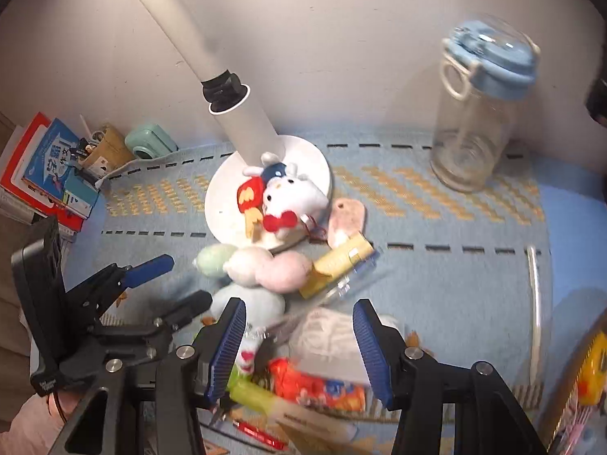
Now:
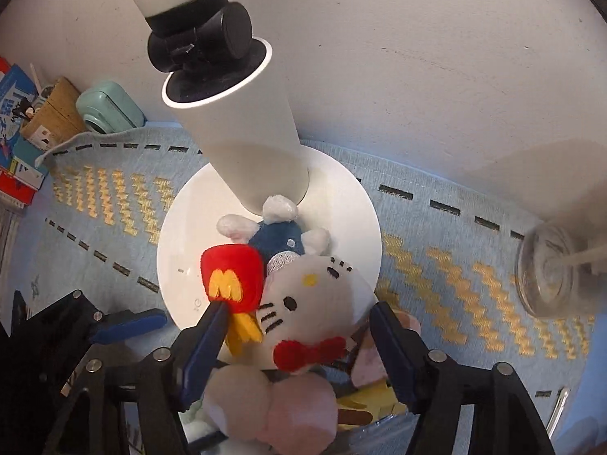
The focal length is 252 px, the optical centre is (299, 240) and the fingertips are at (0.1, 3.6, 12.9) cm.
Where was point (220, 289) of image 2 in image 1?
[244, 197]
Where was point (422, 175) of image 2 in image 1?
[351, 133]
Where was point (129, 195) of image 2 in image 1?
[177, 192]
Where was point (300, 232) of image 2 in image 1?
[282, 167]
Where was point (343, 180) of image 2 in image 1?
[303, 145]
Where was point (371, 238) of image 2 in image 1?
[324, 169]
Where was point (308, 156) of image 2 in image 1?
[282, 138]
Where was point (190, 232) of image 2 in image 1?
[224, 191]
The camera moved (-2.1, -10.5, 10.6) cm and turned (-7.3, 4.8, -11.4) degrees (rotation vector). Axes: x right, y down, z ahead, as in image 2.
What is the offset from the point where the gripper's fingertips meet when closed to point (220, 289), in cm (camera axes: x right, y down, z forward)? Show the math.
Match in image 1: (244, 197)
Lens distortion: small
Without the rotation = (244, 197) rotated by (7.3, -4.8, 11.4) degrees = (233, 149)
Parallax in y = 149 - 289 = -140 px
Pixels from centre = 149 - 240 = -91 px
Depth = (focal length × move down - pixels from centre × move ahead) / parallax = (252 × (-10.5) - (-91) × 10.6) / (-140) = (-2646 - (-964.6)) / (-140) = -1681.4 / (-140) = 12.0 cm
Right of the camera ≈ -3.9 cm
Down from the camera ≈ 2.5 cm
Offset = (right, down, depth) - fingertips = (-3.9, 2.5, 12.0) - (0.1, 3.6, 12.9) = (-4.0, -1.1, -0.9) cm
Is that point where the fingertips would close? maybe
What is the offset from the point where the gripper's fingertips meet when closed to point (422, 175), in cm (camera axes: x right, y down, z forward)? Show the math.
Match in image 1: (351, 133)
Lens distortion: too large to triangulate
Depth by eye ≈ 16.5 cm
Right of the camera ≈ 9.1 cm
Down from the camera ≈ -4.7 cm
Offset = (right, down, depth) - fingertips = (9.1, -4.7, 16.5) - (0.1, 3.6, 12.9) = (9.0, -8.3, 3.6) cm
Is that point where the fingertips would close? no
